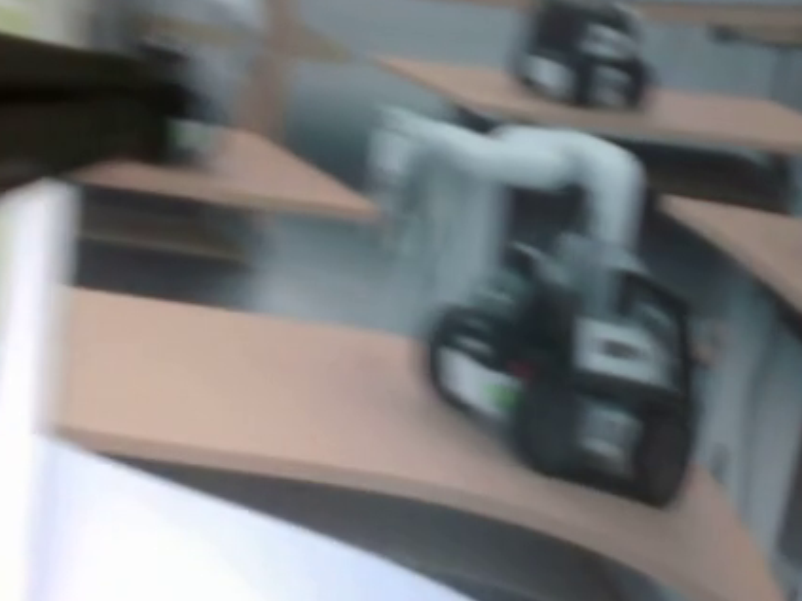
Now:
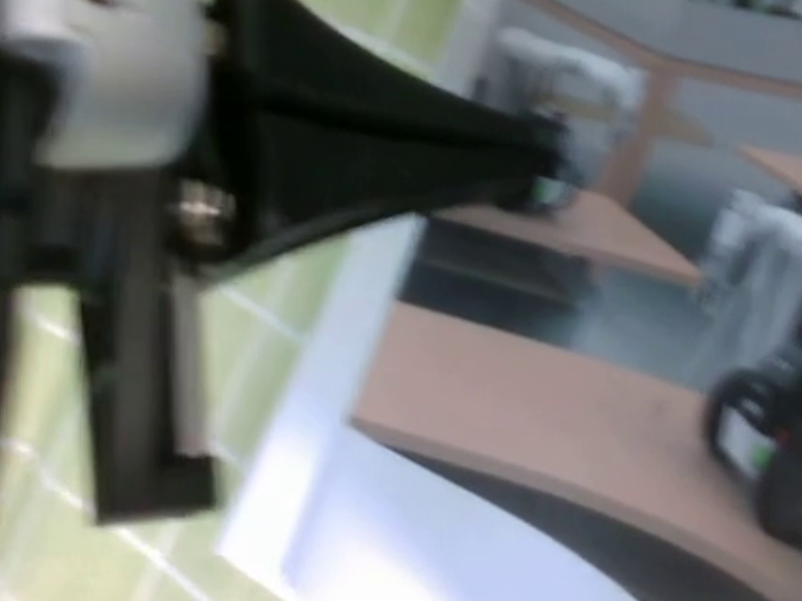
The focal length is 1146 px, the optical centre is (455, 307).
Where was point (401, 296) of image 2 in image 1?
[72, 280]
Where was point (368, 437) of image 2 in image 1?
[80, 445]
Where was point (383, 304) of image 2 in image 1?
[61, 297]
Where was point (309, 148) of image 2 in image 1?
out of view
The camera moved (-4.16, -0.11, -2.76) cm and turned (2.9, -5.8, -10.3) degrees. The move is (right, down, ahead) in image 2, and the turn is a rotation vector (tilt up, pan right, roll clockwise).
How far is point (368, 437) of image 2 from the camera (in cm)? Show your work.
In image 1: (80, 445)
Lens distortion: small
With the camera's turn undone = (80, 445) rotated by (-2.9, 5.8, 10.3) degrees = (179, 442)
Disparity in x = 179 - 368 = -189 px
Pixels from centre = 179 - 455 = -276 px
Depth = (focal length * move right - pixels from centre * move ahead) / disparity = (1146 * (-4.16) - (-276) * (-2.76)) / (-189) = (-4767.36 - 761.76) / (-189) = -5529.12 / (-189) = 29.3 cm
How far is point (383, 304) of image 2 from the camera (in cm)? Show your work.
In image 1: (61, 297)
Lens distortion: small
With the camera's turn undone = (61, 297) rotated by (-2.9, 5.8, 10.3) degrees = (189, 296)
Disparity in x = 189 - 383 = -194 px
Pixels from centre = 189 - 455 = -266 px
Depth = (focal length * move right - pixels from centre * move ahead) / disparity = (1146 * (-4.16) - (-266) * (-2.76)) / (-194) = (-4767.36 - 734.16) / (-194) = -5501.52 / (-194) = 28.4 cm
